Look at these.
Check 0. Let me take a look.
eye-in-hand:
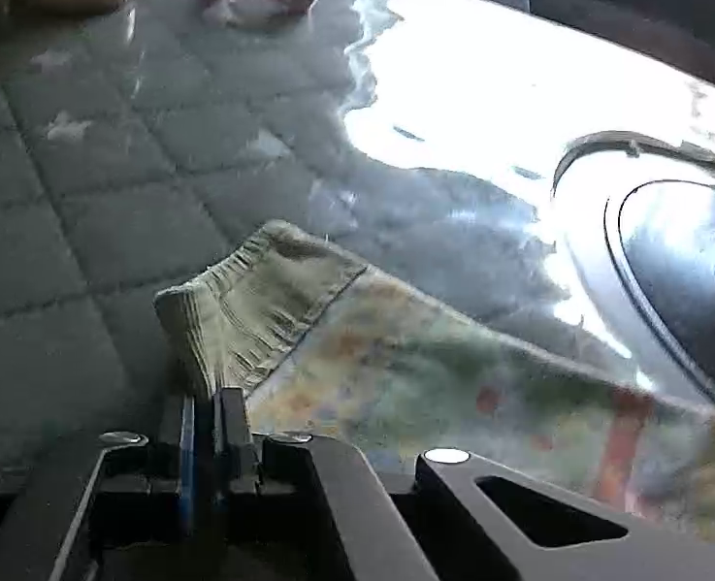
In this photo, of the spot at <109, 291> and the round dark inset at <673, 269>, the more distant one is the round dark inset at <673, 269>.
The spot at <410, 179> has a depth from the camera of 31.8 cm.
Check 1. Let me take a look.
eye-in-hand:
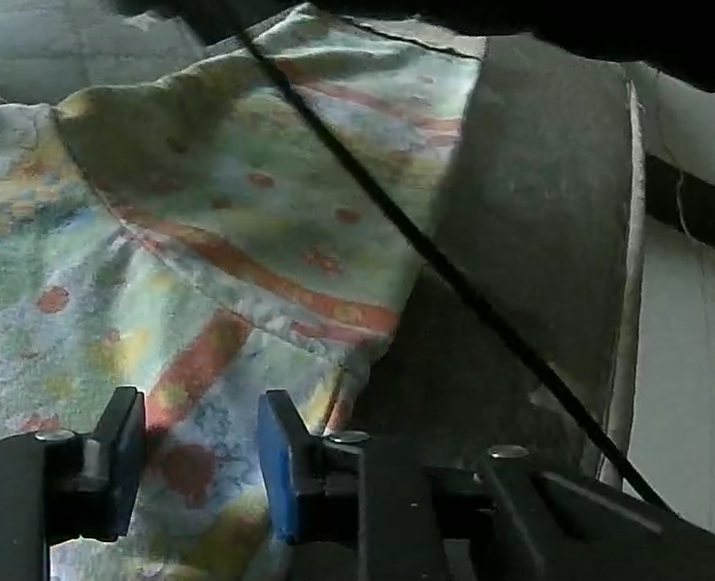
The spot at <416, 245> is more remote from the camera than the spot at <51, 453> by 15.7 cm.
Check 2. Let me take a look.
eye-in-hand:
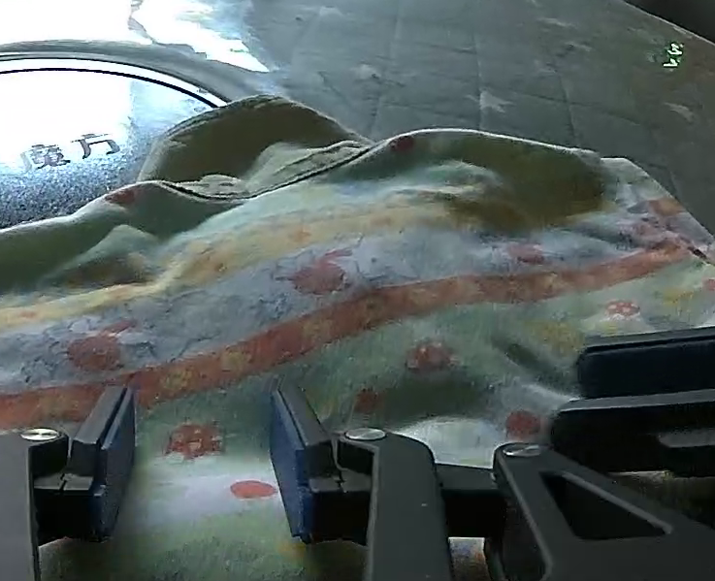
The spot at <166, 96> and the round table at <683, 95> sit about 34.6 cm from each other.
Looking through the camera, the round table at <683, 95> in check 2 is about 45.3 cm away.
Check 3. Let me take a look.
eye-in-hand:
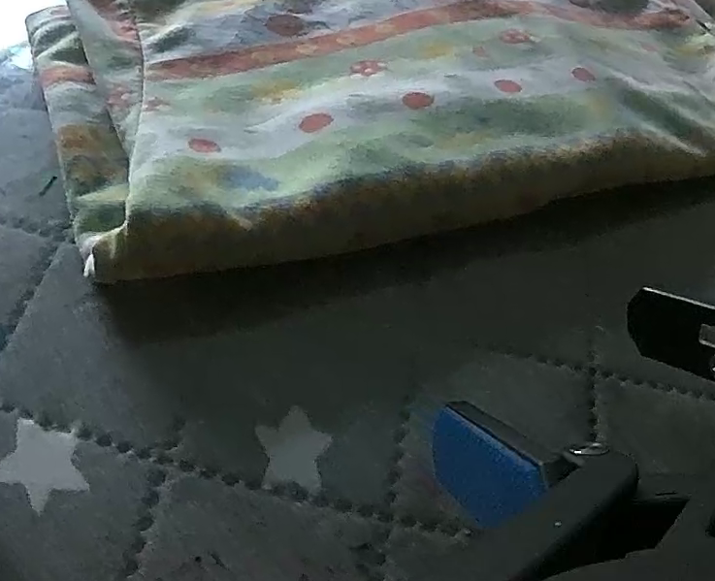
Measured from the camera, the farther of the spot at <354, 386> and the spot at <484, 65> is the spot at <484, 65>.
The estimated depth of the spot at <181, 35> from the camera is 23.7 cm.
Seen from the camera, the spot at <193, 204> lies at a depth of 17.7 cm.
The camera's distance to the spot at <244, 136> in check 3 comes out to 20.8 cm.
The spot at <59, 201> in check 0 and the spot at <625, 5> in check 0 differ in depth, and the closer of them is the spot at <59, 201> in check 0.
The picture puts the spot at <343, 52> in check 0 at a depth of 41.7 cm.
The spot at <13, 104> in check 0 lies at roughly 28.7 cm from the camera.
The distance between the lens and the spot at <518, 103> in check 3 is 22.9 cm.
